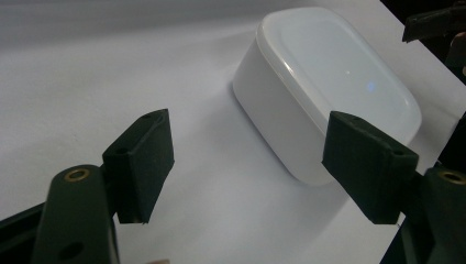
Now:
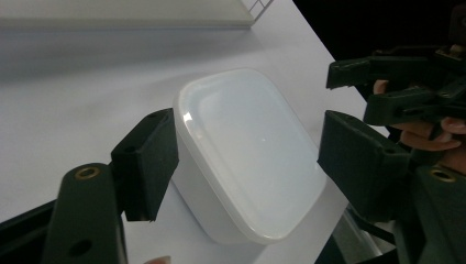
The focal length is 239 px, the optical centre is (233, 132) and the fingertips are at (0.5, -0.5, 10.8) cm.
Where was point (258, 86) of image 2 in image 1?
[333, 23]
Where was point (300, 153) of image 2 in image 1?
[387, 89]
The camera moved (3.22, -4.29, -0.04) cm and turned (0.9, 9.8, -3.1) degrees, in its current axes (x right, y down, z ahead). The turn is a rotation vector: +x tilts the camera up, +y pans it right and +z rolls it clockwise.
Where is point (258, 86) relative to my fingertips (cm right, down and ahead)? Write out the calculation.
Match in image 1: (333, 23)
Lens distortion: small
With the camera's turn undone = (333, 23) rotated by (-0.9, -9.8, 3.1) degrees = (292, 38)
Shift in y = 38 - 86 = -48 px
Pixels from centre = 38 - 132 = -94 px
Depth = (focal length · move down - pixels from centre · move ahead) / shift = (239 · (-4.29) - (-94) · (-0.04)) / (-48) = (-1025.31 - 3.76) / (-48) = -1029.07 / (-48) = 21.4 cm
Right of the camera = (x - centre x) · depth / focal length = (258 - 233) · 21.4 / 239 = 2.2 cm
Down from the camera = (y - centre y) · depth / focal length = (86 - 132) · 21.4 / 239 = -4.1 cm
From the fingertips = (right, down, depth) - fingertips = (2.2, -4.1, 21.4) - (0.5, -0.5, 10.8) = (1.7, -3.6, 10.6) cm
Between the fingers? no
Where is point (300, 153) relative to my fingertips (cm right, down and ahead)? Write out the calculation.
Match in image 1: (387, 89)
Lens distortion: small
With the camera's turn undone = (387, 89) rotated by (-0.9, -9.8, 3.1) degrees = (336, 103)
Shift in y = 103 - 153 = -50 px
Pixels from centre = 103 - 132 = -29 px
Depth = (focal length · move down - pixels from centre · move ahead) / shift = (239 · (-4.29) - (-29) · (-0.04)) / (-50) = (-1025.31 - 1.16) / (-50) = -1026.47 / (-50) = 20.5 cm
Right of the camera = (x - centre x) · depth / focal length = (300 - 233) · 20.5 / 239 = 5.7 cm
Down from the camera = (y - centre y) · depth / focal length = (153 - 132) · 20.5 / 239 = 1.8 cm
From the fingertips = (right, down, depth) - fingertips = (5.7, 1.8, 20.5) - (0.5, -0.5, 10.8) = (5.2, 2.3, 9.7) cm
Between the fingers? no
